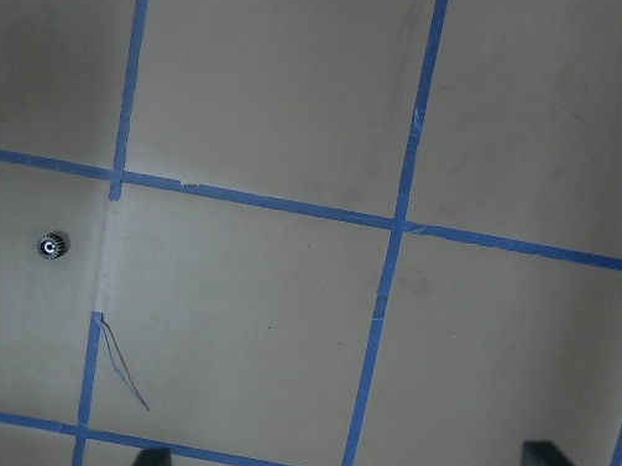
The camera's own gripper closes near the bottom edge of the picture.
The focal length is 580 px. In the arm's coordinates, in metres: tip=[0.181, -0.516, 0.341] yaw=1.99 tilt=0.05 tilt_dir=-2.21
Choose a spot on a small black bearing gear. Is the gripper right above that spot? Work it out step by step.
Small black bearing gear: pixel (52, 247)
Where the gripper would land: (326, 290)
Error right in the picture ≈ -0.238 m
Error up in the picture ≈ 0.044 m
Picture right, in the arm's axes = (cos(yaw), sin(yaw)) = (cos(1.99), sin(1.99)) = (-0.407, 0.913)
Picture up, in the arm's axes = (-sin(yaw), cos(yaw)) = (-0.913, -0.407)
Move = error right * picture right + error up * picture up = -0.238 * (-0.407, 0.913) + 0.044 * (-0.913, -0.407) = (0.057, -0.235) m
Goal = tip + move = (0.181, -0.516) + (0.057, -0.235) = (0.238, -0.751) m
Distance to move = sqrt(0.057^2 + (-0.235)^2) = 0.242 m
Lined up (within 0.02 m)? 0.242 >= 0.02, so no
